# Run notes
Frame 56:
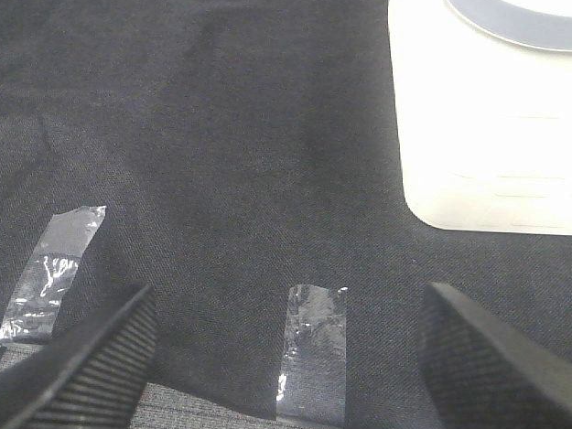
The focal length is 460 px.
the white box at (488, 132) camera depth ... 27.5 centimetres
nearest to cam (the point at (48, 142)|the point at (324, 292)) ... the point at (324, 292)
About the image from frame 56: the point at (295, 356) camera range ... 32.9 centimetres
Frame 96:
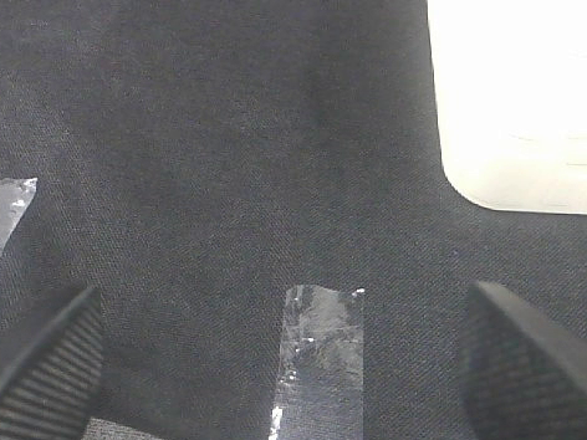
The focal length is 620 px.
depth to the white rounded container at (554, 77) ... 27.5 centimetres
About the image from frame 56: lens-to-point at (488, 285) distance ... 35.3 centimetres
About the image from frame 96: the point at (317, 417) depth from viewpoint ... 32.6 centimetres
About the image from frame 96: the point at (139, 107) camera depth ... 42.1 centimetres
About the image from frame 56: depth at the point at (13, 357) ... 33.2 centimetres
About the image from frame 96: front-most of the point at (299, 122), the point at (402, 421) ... the point at (402, 421)
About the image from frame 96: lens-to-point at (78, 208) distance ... 38.4 centimetres
